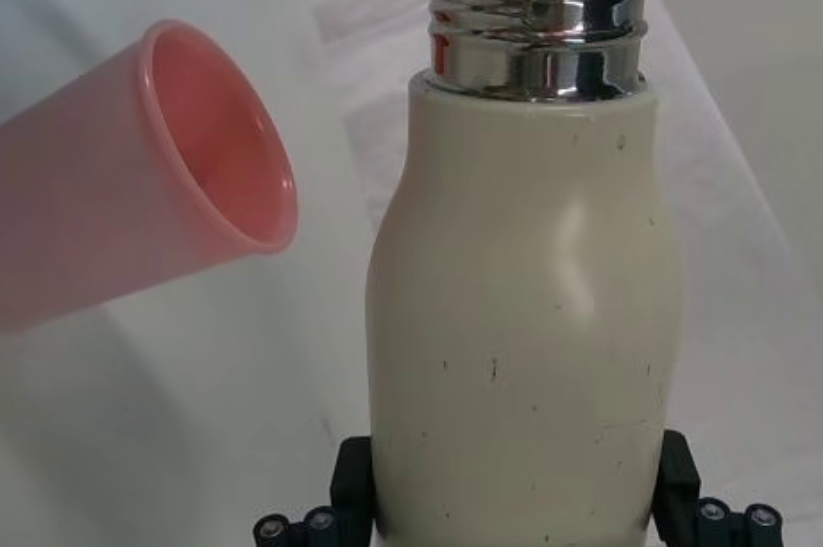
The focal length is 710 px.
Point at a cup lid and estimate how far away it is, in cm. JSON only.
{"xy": [106, 206], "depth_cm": 16.4}
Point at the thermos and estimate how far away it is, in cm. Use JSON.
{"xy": [519, 335], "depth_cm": 12.7}
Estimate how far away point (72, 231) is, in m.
0.168
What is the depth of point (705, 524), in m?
0.147
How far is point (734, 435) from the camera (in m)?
0.519
